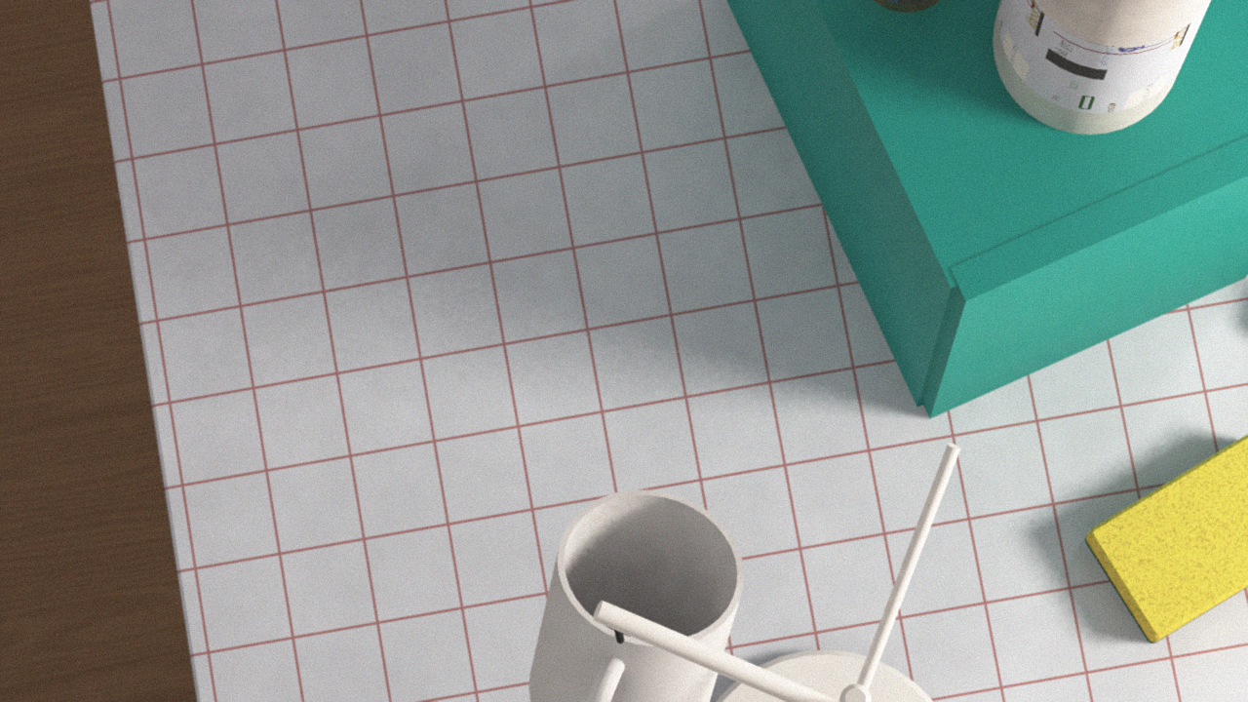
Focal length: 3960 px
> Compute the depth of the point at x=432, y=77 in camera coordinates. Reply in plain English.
It's about 2.17 m away.
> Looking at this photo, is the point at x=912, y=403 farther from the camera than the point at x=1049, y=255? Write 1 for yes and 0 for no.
1
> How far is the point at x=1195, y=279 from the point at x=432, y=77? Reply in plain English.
About 0.43 m, straight-line.
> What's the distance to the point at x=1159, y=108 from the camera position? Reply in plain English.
1.83 m from the camera.
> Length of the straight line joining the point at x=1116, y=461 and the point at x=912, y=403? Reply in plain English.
The distance is about 0.11 m.
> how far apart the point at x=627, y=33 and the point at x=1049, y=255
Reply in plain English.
That's roughly 0.43 m.
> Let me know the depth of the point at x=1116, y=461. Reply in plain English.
2.13 m, roughly.
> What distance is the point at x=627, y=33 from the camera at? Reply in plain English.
2.18 m from the camera.
